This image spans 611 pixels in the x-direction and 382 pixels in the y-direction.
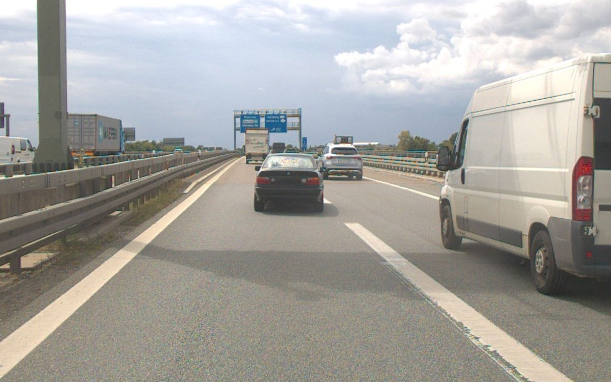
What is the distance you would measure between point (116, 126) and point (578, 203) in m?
70.5

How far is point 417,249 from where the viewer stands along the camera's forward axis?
41.5 ft

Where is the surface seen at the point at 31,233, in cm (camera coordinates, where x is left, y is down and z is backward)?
(310, 46, -923)

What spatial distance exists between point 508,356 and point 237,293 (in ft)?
11.0

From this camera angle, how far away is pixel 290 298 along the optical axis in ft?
27.7

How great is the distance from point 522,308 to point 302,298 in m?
2.17

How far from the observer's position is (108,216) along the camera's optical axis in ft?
52.2

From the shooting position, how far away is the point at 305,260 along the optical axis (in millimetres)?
11362

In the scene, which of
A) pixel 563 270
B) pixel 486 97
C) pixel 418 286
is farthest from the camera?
pixel 486 97

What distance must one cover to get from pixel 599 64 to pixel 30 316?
5767mm

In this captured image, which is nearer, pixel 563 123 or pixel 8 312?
pixel 8 312

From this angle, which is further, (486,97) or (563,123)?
(486,97)

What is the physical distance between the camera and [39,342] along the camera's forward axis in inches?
266

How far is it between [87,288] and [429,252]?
18.1 feet

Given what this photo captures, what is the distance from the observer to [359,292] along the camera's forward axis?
881 centimetres

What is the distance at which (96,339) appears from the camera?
6.57 m

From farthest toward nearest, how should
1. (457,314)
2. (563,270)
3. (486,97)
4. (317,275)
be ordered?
(486,97)
(317,275)
(563,270)
(457,314)

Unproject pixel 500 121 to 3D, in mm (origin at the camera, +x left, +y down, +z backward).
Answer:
(-2511, -852, -10597)

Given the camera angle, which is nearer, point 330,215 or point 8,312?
point 8,312

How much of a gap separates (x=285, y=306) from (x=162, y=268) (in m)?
2.90

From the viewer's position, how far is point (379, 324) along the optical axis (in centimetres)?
732

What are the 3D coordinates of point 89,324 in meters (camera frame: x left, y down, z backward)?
(1.87, 1.10, -7.14)

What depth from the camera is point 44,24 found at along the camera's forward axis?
1460 centimetres
